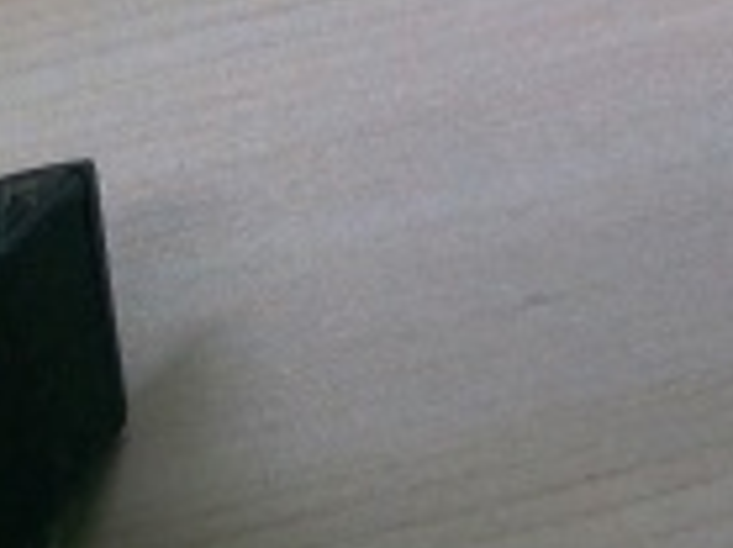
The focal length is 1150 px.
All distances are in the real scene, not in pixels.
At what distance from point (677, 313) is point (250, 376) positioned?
38 mm

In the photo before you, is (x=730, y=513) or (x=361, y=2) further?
(x=361, y=2)

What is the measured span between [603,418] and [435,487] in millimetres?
15

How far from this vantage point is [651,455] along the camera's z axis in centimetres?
9.5

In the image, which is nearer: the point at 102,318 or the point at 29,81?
the point at 102,318

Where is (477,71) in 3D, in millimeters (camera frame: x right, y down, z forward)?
(11, -20, 111)

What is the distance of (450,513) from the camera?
9.7cm

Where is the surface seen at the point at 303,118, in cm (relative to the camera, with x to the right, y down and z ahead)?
(-0.6, -1.5, 11.2)

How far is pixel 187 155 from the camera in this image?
113 millimetres

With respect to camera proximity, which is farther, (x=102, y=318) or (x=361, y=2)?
(x=361, y=2)

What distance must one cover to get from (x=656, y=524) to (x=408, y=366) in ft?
0.08

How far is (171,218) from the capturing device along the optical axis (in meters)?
0.11

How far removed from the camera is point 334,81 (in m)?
0.11

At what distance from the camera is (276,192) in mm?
110

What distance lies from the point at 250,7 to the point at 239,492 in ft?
0.16

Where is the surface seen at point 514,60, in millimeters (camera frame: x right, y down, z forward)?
(15, -21, 111)

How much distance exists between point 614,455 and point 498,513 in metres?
0.01

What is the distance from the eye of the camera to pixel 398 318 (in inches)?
4.06

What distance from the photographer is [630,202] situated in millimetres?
103

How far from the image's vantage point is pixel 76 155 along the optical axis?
11.5 cm
